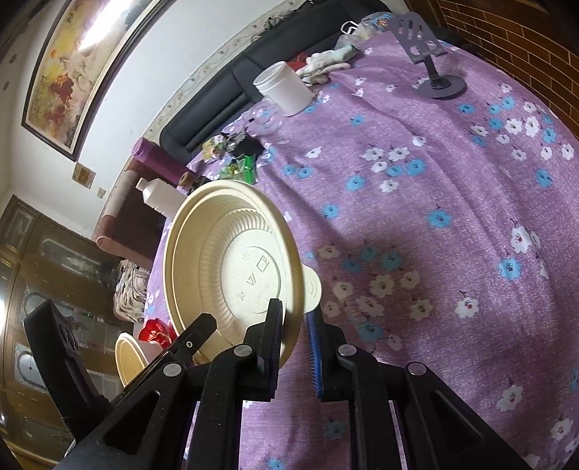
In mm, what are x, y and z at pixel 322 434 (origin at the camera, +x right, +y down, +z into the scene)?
(32, 194, 161)

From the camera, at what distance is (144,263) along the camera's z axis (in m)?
1.379

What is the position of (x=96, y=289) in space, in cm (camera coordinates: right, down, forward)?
(-270.7, 72.2, 233.9)

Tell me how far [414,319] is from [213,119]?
1623 mm

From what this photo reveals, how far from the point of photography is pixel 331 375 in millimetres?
70

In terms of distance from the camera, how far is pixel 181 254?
0.197 m

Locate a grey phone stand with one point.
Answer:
[428,60]

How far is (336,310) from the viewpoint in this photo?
194 millimetres

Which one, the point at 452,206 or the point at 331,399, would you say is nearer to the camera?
the point at 331,399

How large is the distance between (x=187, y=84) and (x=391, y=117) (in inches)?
67.09

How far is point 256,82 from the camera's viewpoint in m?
0.412

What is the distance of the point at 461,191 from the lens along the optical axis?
185 mm

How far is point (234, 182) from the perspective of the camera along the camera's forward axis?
5.86 inches

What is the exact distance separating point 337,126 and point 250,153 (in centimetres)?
18.4

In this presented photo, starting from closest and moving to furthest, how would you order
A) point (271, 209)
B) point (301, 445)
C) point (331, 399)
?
point (331, 399) < point (271, 209) < point (301, 445)

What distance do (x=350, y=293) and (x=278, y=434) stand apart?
0.180m

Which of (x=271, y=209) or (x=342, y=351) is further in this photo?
(x=271, y=209)

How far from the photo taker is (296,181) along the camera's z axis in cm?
34.1
